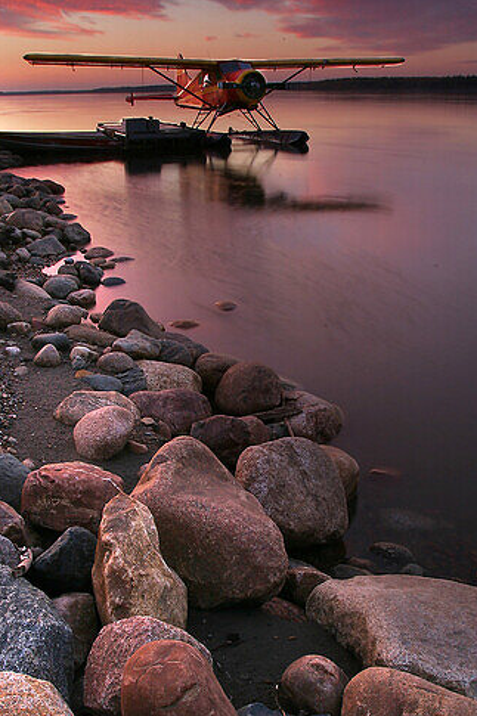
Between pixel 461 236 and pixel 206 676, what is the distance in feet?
56.5

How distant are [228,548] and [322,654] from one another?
0.81 metres

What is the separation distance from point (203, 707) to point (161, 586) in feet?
3.25

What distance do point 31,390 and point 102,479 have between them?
274 cm

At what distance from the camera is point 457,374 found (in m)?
9.40

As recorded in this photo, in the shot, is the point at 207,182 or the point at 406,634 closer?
the point at 406,634

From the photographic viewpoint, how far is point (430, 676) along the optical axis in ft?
10.6

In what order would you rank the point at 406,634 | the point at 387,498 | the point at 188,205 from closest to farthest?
the point at 406,634 → the point at 387,498 → the point at 188,205

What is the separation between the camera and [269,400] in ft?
22.9

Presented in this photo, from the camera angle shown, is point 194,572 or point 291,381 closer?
point 194,572

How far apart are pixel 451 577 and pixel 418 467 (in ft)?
5.90

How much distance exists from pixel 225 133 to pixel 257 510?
35846 mm

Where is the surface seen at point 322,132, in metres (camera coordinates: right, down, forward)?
(6.90, -18.70, 54.64)

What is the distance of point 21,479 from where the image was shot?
176 inches

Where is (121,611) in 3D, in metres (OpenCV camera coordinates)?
(-0.60, 1.30, 3.21)

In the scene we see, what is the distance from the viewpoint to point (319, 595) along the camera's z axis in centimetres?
395

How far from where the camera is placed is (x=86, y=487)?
415 centimetres

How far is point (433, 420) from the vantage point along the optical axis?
794cm

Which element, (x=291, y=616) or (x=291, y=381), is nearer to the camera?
(x=291, y=616)

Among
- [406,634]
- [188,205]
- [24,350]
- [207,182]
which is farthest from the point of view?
[207,182]

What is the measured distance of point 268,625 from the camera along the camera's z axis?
3.86m

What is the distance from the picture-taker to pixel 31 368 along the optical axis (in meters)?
7.15

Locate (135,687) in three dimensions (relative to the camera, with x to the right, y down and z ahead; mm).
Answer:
(-420, 1331, 2523)
